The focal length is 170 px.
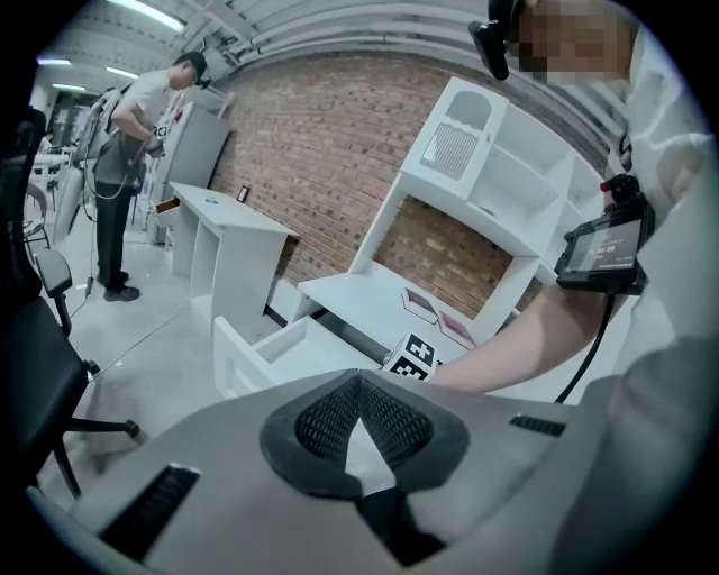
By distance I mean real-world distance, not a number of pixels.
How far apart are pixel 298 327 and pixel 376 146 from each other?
115.7cm

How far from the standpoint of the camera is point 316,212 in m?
1.116

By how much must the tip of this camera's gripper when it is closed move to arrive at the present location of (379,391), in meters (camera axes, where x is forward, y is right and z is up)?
(-0.022, 0.004, -0.007)

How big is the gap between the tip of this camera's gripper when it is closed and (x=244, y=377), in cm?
25.9

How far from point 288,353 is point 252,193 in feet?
4.911

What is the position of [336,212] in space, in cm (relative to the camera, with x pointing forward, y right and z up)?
(107.3, -14.3, 48.8)

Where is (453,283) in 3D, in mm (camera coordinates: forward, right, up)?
(922, 560, 13)

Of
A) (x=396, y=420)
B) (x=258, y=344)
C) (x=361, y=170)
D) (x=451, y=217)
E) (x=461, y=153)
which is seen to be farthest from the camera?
(x=361, y=170)

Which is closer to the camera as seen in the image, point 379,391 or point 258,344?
point 379,391

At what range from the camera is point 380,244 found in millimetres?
1010

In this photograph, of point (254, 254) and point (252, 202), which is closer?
point (254, 254)

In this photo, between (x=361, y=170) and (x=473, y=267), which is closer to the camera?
(x=473, y=267)

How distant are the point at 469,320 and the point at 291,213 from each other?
139.9 cm

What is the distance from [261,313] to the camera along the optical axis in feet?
4.163

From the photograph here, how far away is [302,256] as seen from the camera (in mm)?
1205

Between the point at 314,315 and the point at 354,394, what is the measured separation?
0.563 meters

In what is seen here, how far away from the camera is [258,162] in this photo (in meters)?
1.198

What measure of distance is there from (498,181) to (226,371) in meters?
1.305

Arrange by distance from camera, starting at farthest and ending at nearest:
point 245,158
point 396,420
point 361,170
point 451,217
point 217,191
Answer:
1. point 217,191
2. point 245,158
3. point 361,170
4. point 451,217
5. point 396,420

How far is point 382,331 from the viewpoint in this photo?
443mm

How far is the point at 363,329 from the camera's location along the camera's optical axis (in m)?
0.417

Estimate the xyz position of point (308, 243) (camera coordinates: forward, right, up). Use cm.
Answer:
(117.3, -35.6, 30.8)

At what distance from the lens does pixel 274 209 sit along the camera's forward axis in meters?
1.218

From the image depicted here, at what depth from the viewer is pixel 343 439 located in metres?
0.083

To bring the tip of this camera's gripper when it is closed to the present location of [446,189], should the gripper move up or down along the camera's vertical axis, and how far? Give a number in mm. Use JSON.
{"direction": "up", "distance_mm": 440}

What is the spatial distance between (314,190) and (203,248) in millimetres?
839

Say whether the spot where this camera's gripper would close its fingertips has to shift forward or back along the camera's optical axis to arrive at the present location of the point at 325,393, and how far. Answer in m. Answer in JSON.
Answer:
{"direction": "back", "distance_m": 0.033}
